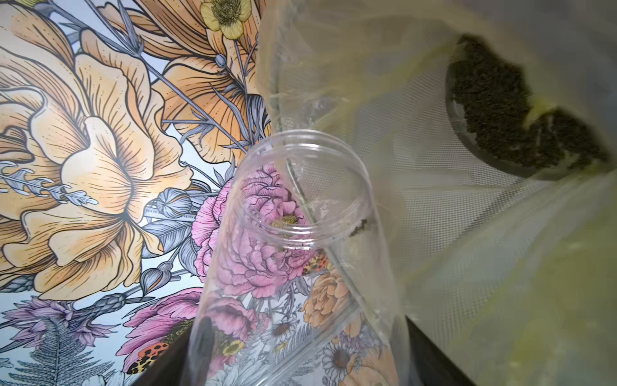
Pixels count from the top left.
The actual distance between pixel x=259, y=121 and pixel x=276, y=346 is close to 34.0 cm.
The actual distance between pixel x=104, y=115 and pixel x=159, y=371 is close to 32.7 cm.
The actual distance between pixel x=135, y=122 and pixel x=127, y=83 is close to 4.4 cm.
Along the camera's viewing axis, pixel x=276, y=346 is 9.2 cm out.
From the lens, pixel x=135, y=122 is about 28.8 cm away.
